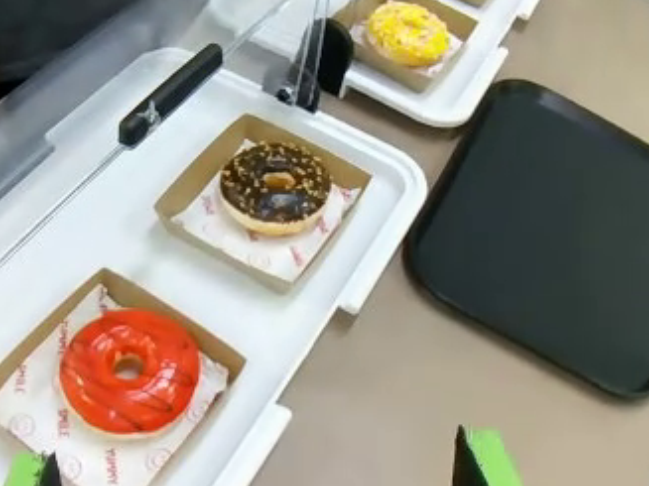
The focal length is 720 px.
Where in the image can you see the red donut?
(129, 373)

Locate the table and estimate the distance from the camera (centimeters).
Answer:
(417, 413), 52.1 centimeters

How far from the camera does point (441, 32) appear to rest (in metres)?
0.765

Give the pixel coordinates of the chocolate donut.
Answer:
(276, 181)

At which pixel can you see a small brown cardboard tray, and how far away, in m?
(10, 377), 0.452 m

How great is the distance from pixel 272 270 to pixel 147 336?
132 millimetres

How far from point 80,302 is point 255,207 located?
0.158 meters

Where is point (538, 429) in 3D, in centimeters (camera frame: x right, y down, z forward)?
(17.0, 14.3, 53.3)

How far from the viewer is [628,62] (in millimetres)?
891

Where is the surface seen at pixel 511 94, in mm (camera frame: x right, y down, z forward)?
(214, -166, 787)

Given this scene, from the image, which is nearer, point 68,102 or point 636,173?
point 68,102

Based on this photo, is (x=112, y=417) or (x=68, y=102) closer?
(x=68, y=102)

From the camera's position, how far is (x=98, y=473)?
1.444 feet

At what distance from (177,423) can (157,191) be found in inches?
8.54

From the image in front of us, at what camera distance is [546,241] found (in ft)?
2.153

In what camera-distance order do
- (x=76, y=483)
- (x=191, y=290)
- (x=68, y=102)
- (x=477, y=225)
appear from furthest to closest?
(x=477, y=225), (x=191, y=290), (x=76, y=483), (x=68, y=102)

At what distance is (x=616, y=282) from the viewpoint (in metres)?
0.644

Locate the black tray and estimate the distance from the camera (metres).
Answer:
[556, 235], 0.664 metres

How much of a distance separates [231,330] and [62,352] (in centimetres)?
12.6

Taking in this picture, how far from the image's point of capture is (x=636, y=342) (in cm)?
60.7

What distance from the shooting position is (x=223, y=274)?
0.559m

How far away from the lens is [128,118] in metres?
0.363
